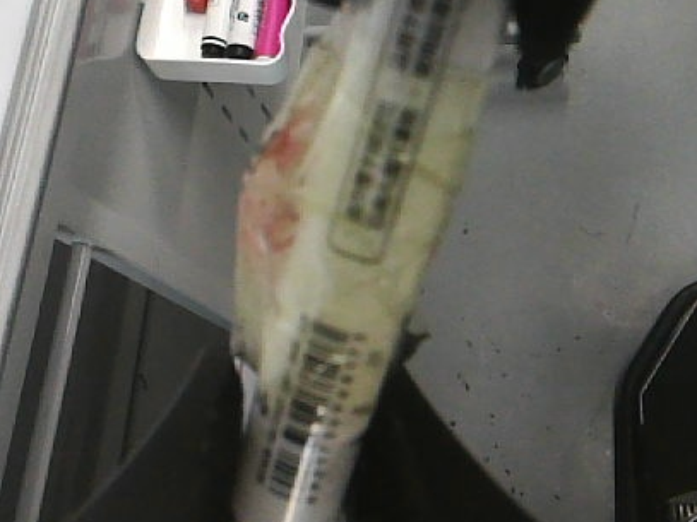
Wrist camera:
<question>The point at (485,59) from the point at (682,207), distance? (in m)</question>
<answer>Straight line: 1.054 m.</answer>
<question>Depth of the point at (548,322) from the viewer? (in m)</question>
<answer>Close to 1.053 m.</answer>
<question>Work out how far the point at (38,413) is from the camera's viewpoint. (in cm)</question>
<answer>Around 38.9 cm.</answer>
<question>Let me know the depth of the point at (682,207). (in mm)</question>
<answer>Depth: 1057 mm.</answer>
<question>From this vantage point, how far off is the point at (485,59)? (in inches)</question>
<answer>Roughly 3.1 in.</answer>
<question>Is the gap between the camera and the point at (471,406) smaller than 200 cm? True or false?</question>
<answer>True</answer>
